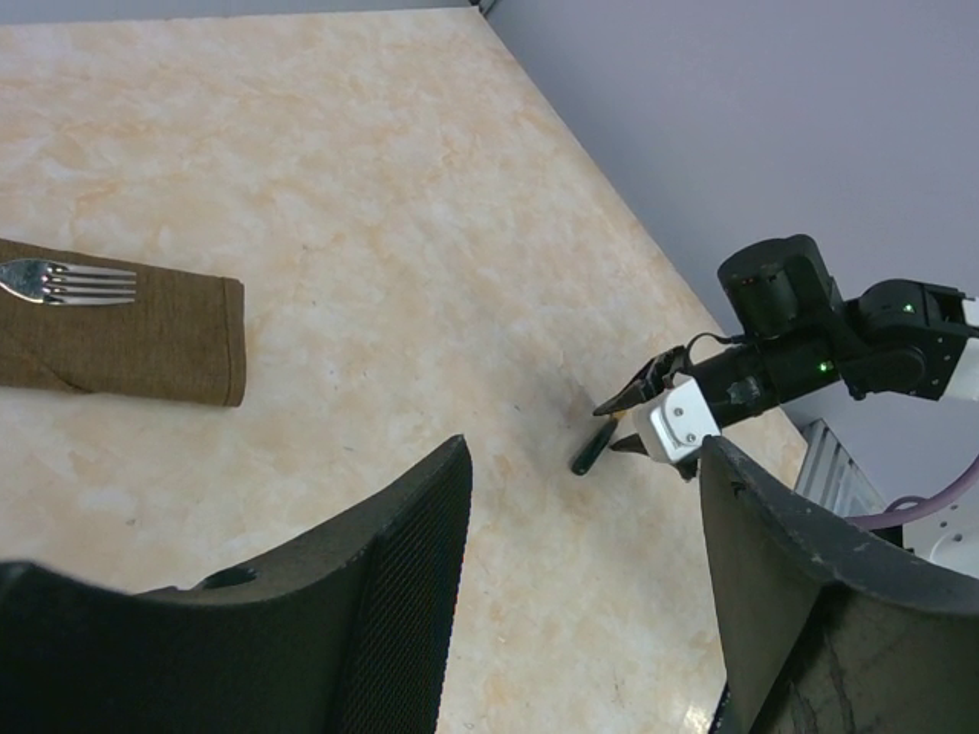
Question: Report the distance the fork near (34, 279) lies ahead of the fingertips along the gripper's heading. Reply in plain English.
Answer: The remaining forward travel before the fingers are even with the fork near (34, 279) is 17.3 centimetres.

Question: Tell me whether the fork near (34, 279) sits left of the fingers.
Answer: Yes.

